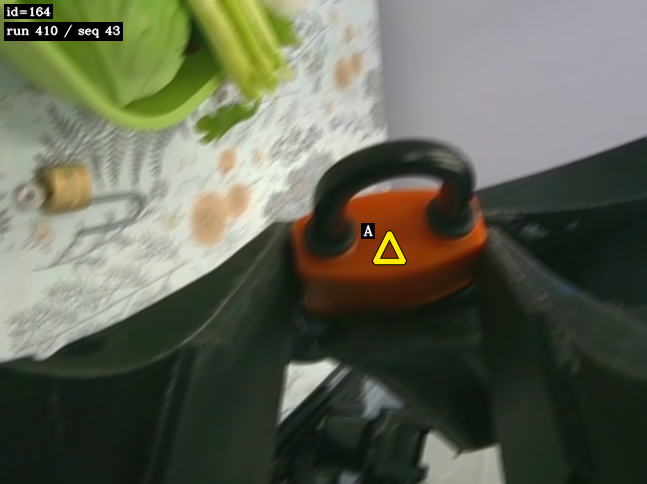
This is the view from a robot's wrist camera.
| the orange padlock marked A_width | 4.2cm |
